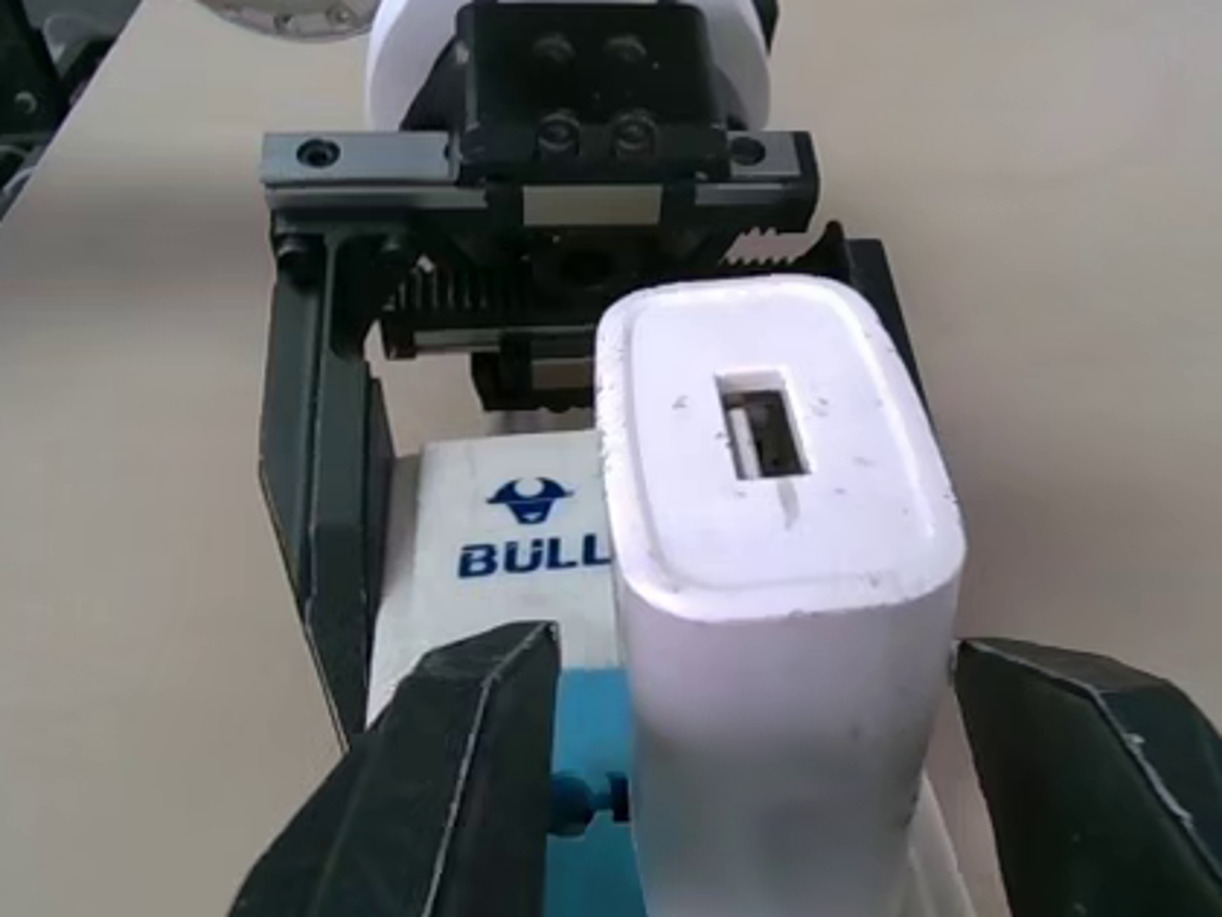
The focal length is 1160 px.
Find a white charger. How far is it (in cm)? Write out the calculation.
Pixel: (781, 636)
Edge pixels: (622, 636), (955, 605)
Span in pixels = sqrt((955 - 622)^2 + (636 - 605)^2) = 334 px
True span ≈ 2.5 cm
Distance = focal length * true span / span in pixels = 1160 * 2.5 / 334 = 8.7 cm
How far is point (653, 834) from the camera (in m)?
0.097
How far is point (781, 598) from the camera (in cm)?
8.2
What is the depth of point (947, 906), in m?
0.110
